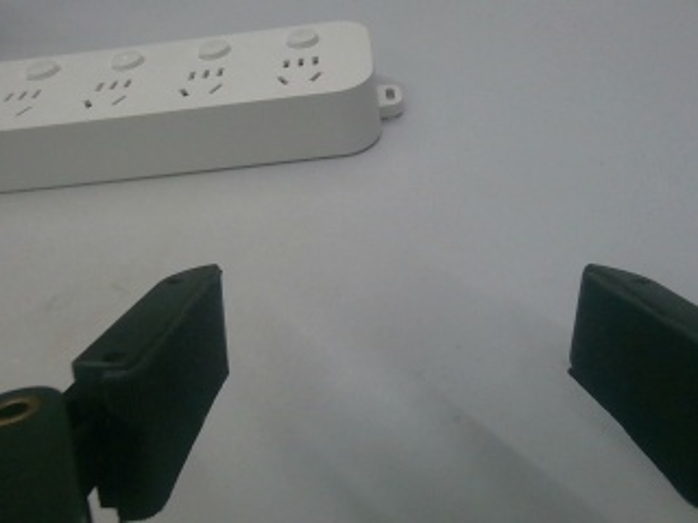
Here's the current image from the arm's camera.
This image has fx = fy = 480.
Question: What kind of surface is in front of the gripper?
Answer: A plain, whitish-grey surface.

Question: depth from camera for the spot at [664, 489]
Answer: 0.113m

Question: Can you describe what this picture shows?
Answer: A white power strip with several sockets and round buttons lies on a pale surface, with the two dark jaws of a gripper in the foreground.

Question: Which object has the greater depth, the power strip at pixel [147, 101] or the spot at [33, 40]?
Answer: The spot at [33, 40]

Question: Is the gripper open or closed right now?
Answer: It's open.

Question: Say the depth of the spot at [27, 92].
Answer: 0.214m

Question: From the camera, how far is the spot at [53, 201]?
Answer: 0.210m

